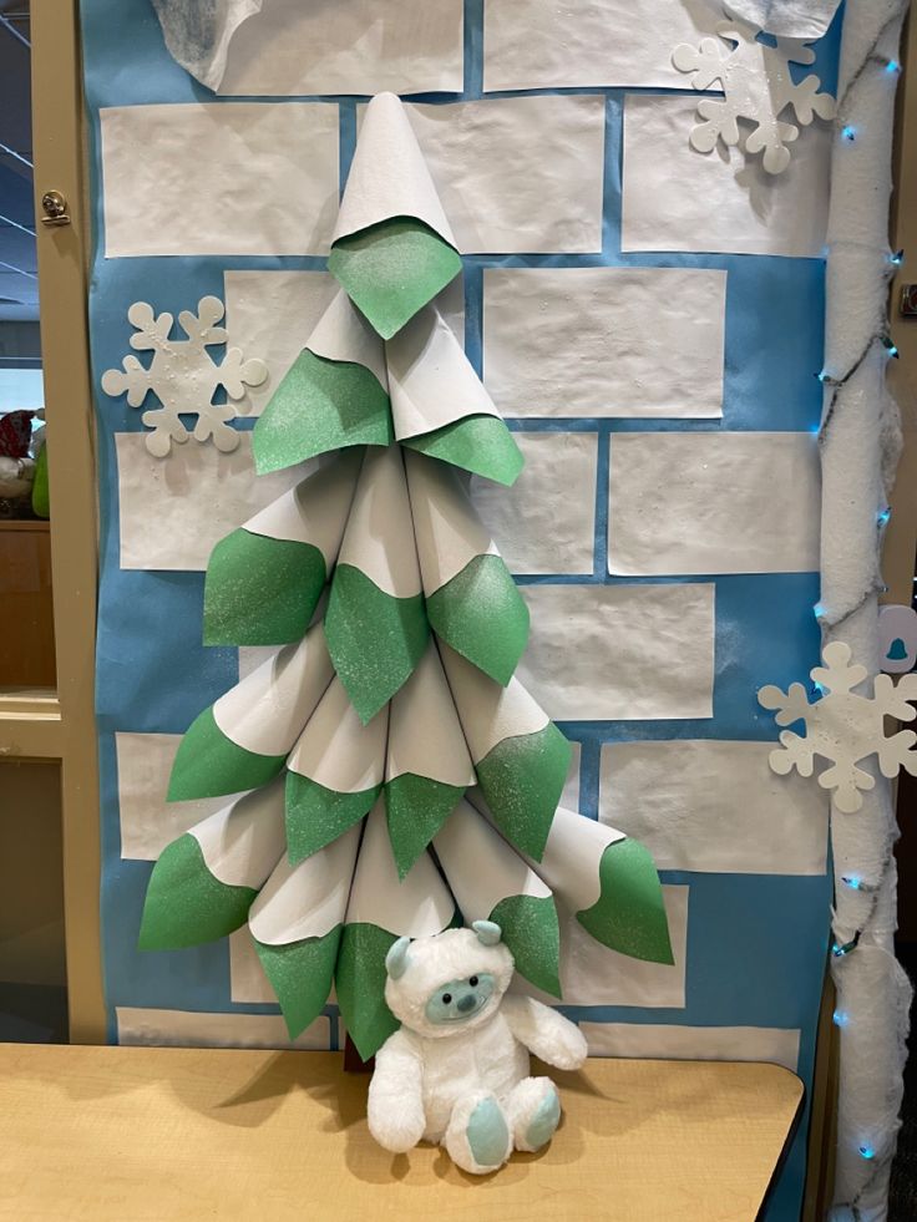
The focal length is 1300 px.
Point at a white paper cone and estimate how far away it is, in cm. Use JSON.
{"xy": [389, 175], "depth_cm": 162.8}
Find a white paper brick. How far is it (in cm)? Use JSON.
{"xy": [603, 340], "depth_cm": 176.4}
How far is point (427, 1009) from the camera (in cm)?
166.2
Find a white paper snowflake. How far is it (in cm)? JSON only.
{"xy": [183, 376], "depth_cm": 179.0}
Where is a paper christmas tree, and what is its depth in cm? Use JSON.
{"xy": [380, 663], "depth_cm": 164.1}
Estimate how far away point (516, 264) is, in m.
1.754
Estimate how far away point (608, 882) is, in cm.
174.0
